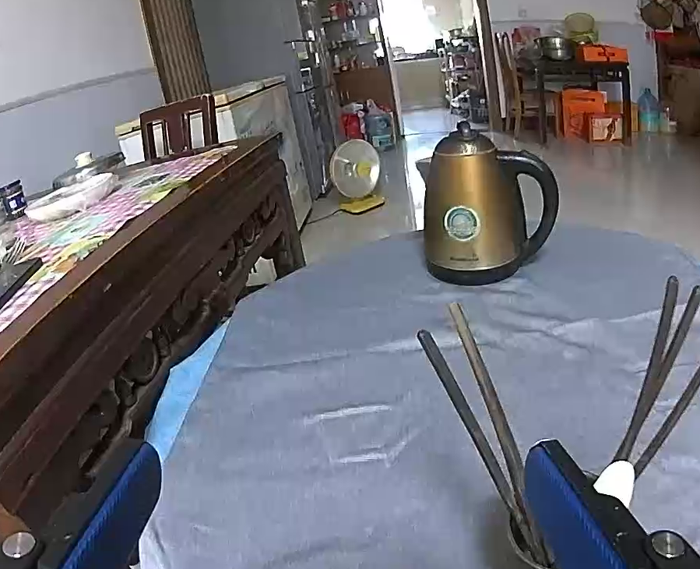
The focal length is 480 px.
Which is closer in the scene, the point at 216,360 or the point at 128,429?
the point at 128,429

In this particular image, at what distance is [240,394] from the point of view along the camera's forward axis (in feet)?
1.847

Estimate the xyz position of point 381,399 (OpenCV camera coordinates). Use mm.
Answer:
(36, 127, 519)

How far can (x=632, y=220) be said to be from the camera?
7.363 feet

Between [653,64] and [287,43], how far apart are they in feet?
12.443

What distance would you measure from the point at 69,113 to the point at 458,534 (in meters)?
2.019

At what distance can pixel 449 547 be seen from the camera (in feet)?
1.117

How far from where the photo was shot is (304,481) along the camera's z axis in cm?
42.9

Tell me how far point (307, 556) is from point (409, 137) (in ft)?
15.084

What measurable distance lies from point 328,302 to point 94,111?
1.730 metres

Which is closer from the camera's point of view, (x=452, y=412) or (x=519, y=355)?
(x=452, y=412)

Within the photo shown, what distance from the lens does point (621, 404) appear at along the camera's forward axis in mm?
437

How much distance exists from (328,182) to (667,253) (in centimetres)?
282.5

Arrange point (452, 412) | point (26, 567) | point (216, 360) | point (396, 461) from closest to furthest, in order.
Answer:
point (26, 567) → point (396, 461) → point (452, 412) → point (216, 360)

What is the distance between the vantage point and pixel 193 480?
1.446 ft

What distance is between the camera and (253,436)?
49.4 centimetres

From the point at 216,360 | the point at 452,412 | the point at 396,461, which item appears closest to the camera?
the point at 396,461

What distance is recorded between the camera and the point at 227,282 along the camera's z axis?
2.727 ft

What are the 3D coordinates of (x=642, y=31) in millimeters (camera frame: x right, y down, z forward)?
(3002, -2641, 3732)

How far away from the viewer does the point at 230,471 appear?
0.450 meters

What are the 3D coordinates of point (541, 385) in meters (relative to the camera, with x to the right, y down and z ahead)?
(0.211, 0.108, 0.488)

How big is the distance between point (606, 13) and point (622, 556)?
5277 mm

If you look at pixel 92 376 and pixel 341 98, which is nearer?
pixel 92 376
